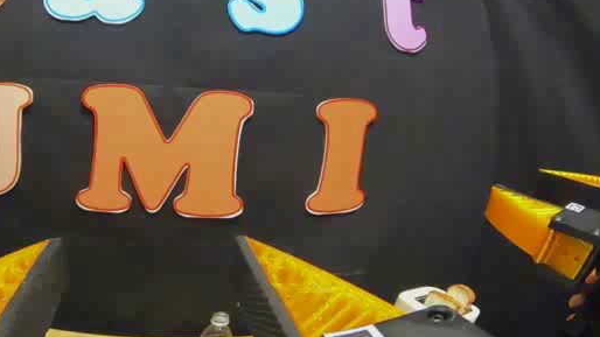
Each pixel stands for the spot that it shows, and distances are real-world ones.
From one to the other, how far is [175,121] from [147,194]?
182 millimetres

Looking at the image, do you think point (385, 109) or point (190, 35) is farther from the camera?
point (385, 109)

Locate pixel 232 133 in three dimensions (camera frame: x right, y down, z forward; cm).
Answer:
(-13.8, -8.2, 75.4)

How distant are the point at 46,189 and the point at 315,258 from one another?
0.612 metres

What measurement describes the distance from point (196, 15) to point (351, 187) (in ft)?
1.731

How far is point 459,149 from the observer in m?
0.810

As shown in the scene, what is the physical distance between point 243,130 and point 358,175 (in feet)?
0.884

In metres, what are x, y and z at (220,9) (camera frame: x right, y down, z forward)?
(-0.154, -0.381, 0.712)

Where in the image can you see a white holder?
(440, 303)

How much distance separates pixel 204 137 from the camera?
73.6cm

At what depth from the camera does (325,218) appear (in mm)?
802

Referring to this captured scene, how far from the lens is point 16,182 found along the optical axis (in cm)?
64.9

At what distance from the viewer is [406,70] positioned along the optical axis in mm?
795

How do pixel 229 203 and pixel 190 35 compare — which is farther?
pixel 229 203

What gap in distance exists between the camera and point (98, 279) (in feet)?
2.421

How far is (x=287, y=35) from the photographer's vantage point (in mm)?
759

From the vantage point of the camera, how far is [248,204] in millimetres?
787
